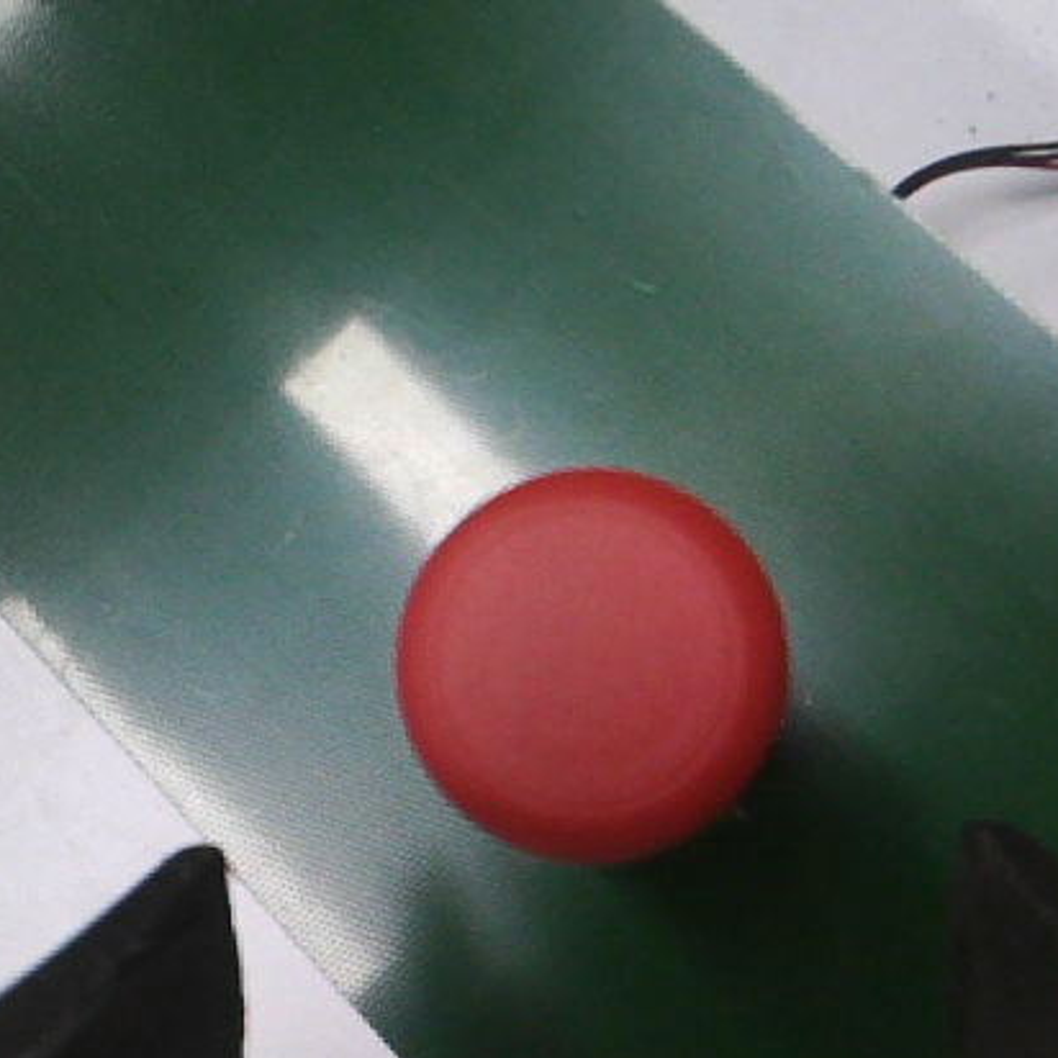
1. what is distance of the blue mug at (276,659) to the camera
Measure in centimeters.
no blue mug in view
2. Any idea how wide the red cap at (597,666) is (centimeters)?
3.8
